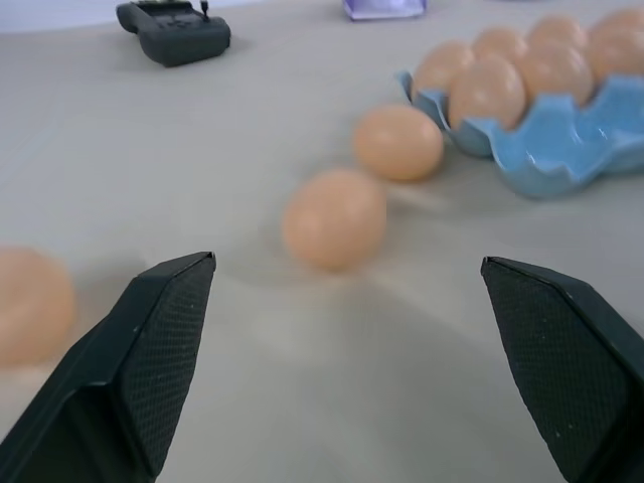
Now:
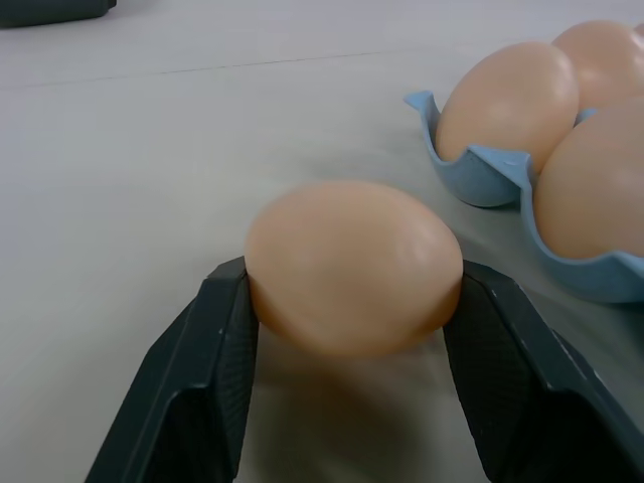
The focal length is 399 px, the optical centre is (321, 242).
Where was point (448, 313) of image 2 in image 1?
[424, 159]
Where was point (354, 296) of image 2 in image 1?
[384, 148]
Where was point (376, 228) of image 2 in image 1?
[393, 125]
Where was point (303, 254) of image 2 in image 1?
[365, 136]
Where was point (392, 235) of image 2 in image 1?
[399, 127]
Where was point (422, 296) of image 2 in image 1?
[411, 148]
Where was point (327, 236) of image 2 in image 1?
[374, 129]
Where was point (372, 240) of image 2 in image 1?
[391, 129]
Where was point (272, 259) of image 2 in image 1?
[353, 140]
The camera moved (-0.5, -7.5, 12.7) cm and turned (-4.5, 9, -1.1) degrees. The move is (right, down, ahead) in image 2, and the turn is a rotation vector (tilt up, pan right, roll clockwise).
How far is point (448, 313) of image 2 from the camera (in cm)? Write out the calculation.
In image 1: (424, 159)
Lens distortion: small
Corrected for the turn = (424, 159) rotated by (4.5, -9, 1.1) degrees = (362, 130)
Parallax in y = 130 − 313 = -183 px
Pixels from centre = 130 − 242 = -112 px
Depth = (focal length × move down − pixels from centre × move ahead) / parallax = (399 × (-7.5) − (-112) × 12.7) / (-183) = (-2992.5 − (-1422.4)) / (-183) = -1570.1 / (-183) = 8.6 cm
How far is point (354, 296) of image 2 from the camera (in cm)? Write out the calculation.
In image 1: (384, 148)
Lens distortion: small
Corrected for the turn = (384, 148) rotated by (4.5, -9, 1.1) degrees = (324, 116)
Parallax in y = 116 − 296 = -180 px
Pixels from centre = 116 − 242 = -126 px
Depth = (focal length × move down − pixels from centre × move ahead) / parallax = (399 × (-7.5) − (-126) × 12.7) / (-180) = (-2992.5 − (-1600.2)) / (-180) = -1392.3 / (-180) = 7.7 cm
